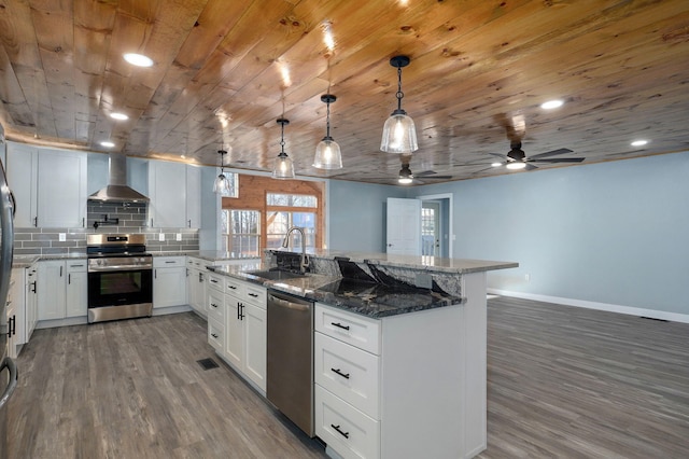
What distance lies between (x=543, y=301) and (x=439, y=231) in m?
3.26

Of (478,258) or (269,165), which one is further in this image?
(478,258)

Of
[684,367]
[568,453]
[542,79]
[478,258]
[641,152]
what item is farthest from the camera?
[478,258]

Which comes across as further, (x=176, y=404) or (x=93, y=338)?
(x=93, y=338)

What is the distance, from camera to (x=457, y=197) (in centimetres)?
776

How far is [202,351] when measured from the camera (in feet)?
12.2

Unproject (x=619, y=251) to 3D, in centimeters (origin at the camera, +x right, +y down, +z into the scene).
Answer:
(418, 34, 548)

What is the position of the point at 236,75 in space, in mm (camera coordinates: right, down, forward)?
(-745, -1056, 2479)

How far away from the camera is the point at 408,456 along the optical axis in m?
1.78

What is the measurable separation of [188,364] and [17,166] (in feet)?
11.1

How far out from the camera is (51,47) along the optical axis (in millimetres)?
2115

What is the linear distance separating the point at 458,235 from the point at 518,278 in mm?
1537

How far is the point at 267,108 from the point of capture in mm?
3135

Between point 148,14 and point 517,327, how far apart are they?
16.1 feet

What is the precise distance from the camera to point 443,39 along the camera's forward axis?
1979mm

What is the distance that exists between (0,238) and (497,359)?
3739 mm

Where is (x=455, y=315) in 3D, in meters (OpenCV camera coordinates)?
(0.62, 0.48, 2.00)

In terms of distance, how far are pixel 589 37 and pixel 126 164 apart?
5502mm

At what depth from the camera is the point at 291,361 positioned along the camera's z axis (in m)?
2.29

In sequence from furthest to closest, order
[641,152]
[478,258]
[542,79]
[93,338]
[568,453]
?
[478,258], [641,152], [93,338], [542,79], [568,453]

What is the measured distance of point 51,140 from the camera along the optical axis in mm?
4484

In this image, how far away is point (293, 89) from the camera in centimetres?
271

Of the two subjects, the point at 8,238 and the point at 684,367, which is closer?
the point at 8,238
